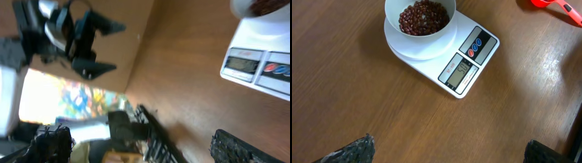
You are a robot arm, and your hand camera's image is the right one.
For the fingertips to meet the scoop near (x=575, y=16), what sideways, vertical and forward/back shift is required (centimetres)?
27.5 right / 6.3 up / 32.6 forward

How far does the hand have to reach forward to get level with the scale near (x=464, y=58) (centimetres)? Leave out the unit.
24.9

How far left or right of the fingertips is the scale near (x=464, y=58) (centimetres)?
2.5 right

